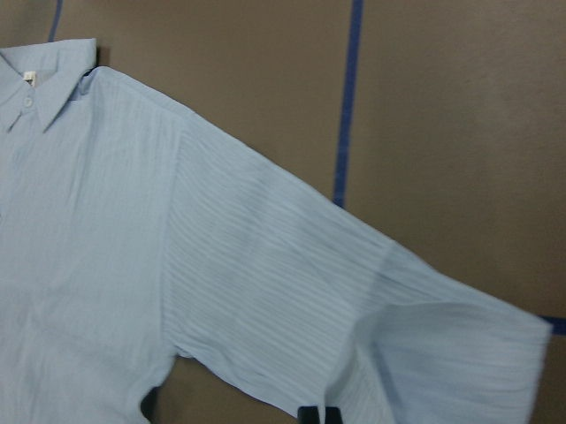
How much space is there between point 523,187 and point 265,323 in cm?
20.3

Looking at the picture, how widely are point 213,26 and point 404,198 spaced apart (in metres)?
0.263

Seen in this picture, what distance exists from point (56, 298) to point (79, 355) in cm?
6.6

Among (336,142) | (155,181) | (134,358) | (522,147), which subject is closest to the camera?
(522,147)

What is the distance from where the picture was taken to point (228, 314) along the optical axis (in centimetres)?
32.8

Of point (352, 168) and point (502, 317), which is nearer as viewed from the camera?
point (502, 317)

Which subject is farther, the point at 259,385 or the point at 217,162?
the point at 217,162

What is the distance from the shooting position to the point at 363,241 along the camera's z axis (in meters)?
0.298

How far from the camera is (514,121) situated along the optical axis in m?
0.277

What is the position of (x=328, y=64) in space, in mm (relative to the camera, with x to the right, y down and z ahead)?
(38, -124, 346)

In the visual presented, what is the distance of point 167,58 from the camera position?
0.425 metres

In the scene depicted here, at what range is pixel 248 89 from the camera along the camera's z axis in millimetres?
374

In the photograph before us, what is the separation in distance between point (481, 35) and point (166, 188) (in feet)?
0.944

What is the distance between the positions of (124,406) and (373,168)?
0.902ft

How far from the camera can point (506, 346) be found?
24.6 centimetres

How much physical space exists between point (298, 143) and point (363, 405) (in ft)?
0.659

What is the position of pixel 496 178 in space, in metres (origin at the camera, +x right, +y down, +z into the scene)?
(0.142, -0.021, 0.273)

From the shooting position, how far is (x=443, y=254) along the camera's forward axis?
0.902 ft

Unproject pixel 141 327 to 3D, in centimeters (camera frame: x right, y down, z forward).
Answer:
(-12.0, 9.9, 34.6)

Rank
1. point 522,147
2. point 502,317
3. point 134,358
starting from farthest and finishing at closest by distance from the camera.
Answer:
point 134,358 > point 522,147 > point 502,317

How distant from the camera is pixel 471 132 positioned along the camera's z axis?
0.286 m

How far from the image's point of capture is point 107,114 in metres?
0.439

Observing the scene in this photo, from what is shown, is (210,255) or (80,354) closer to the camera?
(210,255)
